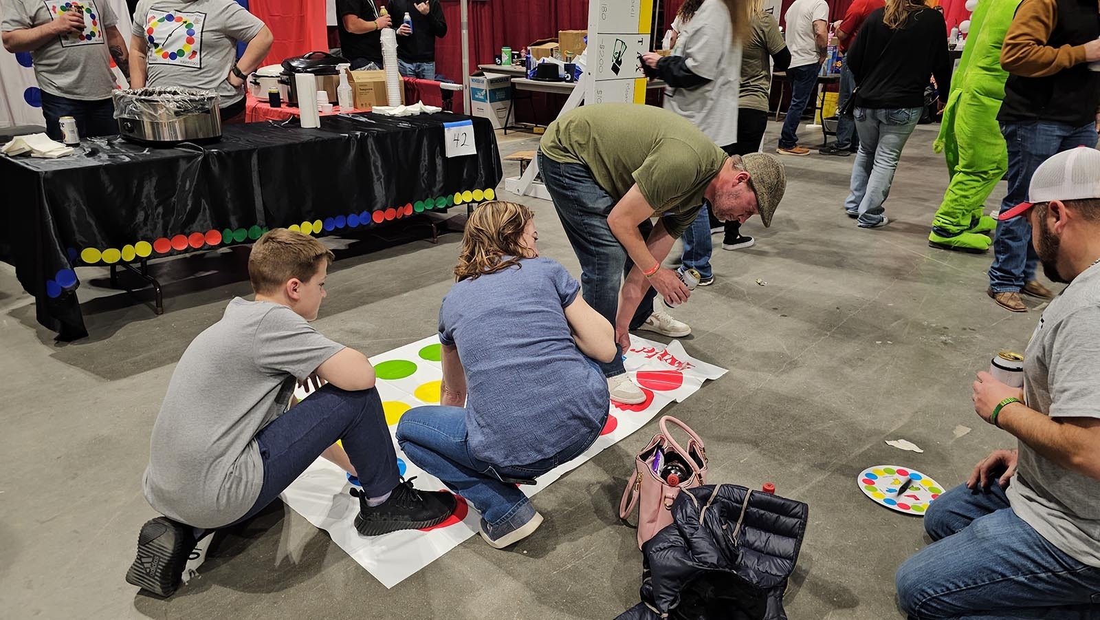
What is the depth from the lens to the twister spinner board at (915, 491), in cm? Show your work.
Edges: (859, 473), (936, 499)
Real span parallel to the image plane: about 24.6 cm
Span in the image = sqrt((936 - 859)^2 + (499 - 473)^2) = 81 px
Focal length: about 720 px
Distance from the camera = focal length * real span / span in the image = 720 * 24.6 / 81 = 218.7 cm
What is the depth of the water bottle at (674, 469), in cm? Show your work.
Edges: (673, 453), (673, 486)
Real span parallel to the image plane: about 9.1 cm
Span in the image = 486 - 453 = 33 px
Distance from the camera = focal length * real span / span in the image = 720 * 9.1 / 33 = 198.5 cm
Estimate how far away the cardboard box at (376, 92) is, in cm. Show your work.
Edges: (352, 89), (404, 89)
Real span parallel to the image plane: about 33.4 cm
Span in the image = 404 - 352 = 52 px
Distance from the camera = focal length * real span / span in the image = 720 * 33.4 / 52 = 462.5 cm
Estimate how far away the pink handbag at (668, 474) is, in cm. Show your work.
Edges: (701, 439), (636, 541)
Real span parallel to the image plane: about 32.1 cm
Span in the image = sqrt((701 - 636)^2 + (541 - 439)^2) = 121 px
Distance from the camera = focal length * real span / span in the image = 720 * 32.1 / 121 = 191.0 cm
